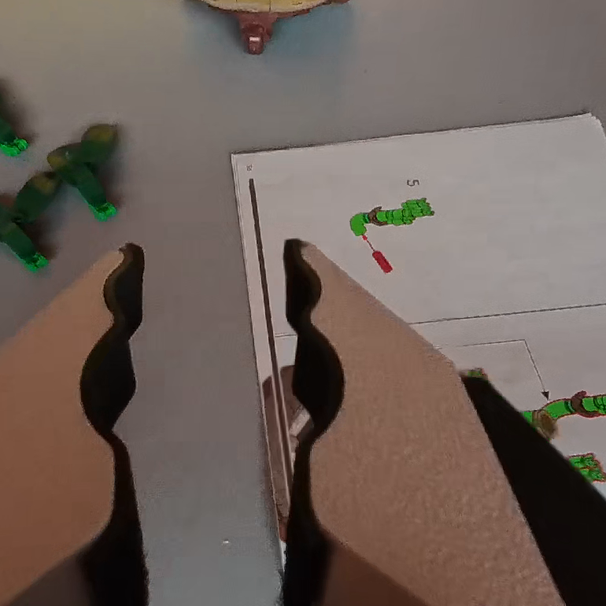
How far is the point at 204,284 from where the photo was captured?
0.28m

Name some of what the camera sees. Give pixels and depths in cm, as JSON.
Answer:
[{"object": "open instruction booklet", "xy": [530, 245], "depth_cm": 29.4}]

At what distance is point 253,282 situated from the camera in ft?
0.91

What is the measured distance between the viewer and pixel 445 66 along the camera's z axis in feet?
1.11

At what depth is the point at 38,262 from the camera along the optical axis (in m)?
0.27

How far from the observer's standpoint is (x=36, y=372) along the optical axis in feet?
0.30
